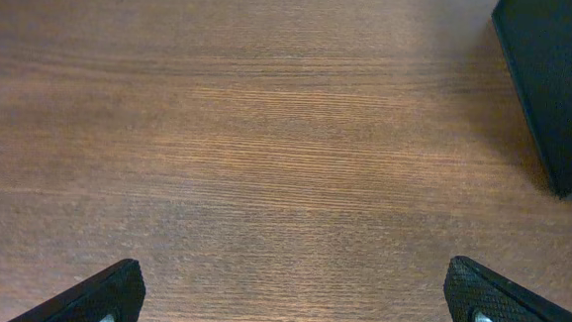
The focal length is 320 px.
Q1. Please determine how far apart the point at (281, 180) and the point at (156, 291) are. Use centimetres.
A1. 9.8 cm.

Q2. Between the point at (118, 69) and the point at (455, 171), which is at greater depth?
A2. The point at (118, 69).

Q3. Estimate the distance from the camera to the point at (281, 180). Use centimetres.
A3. 21.3 cm.

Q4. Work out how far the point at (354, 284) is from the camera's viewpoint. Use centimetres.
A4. 18.0 cm.

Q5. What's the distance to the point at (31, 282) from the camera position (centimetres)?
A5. 18.8 cm.

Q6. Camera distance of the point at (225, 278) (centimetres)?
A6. 18.5 cm.

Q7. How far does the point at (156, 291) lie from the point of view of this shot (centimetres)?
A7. 18.3 cm.

